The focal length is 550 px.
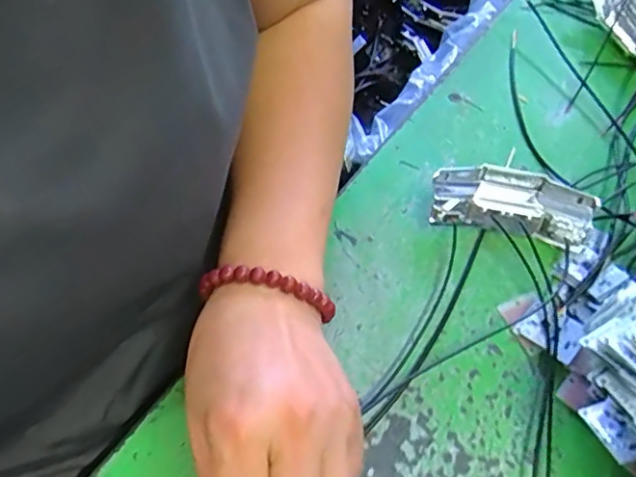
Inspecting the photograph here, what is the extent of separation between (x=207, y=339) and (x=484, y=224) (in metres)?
0.182

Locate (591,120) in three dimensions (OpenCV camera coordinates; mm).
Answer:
(200, -86, 404)

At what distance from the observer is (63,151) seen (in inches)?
7.48

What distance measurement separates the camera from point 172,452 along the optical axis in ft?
0.866

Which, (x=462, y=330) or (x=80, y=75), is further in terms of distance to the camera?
(x=462, y=330)

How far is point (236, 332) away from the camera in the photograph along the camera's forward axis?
23.8 cm

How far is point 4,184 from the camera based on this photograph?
7.15 inches

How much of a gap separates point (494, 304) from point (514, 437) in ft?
0.243

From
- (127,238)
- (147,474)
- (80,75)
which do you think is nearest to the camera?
(80,75)

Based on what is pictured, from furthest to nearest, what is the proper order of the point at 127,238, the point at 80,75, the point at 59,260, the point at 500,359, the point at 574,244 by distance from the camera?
1. the point at 574,244
2. the point at 500,359
3. the point at 127,238
4. the point at 59,260
5. the point at 80,75

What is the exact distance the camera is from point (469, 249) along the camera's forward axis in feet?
1.087

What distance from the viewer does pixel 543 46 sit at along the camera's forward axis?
0.439 meters

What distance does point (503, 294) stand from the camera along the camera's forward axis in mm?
321

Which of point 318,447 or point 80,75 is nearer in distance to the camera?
point 80,75

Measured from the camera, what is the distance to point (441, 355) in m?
0.296

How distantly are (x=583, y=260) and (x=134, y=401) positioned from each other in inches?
10.78

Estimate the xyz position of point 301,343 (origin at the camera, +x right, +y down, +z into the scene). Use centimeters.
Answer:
(-0.7, 4.6, 24.4)

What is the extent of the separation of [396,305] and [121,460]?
0.161m

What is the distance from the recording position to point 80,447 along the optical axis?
0.978 feet

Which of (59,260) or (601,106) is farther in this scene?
(601,106)

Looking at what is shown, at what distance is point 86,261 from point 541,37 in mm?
388

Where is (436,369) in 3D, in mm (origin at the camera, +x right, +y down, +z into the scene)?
(62, 69, 291)

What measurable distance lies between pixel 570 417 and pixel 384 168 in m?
0.185
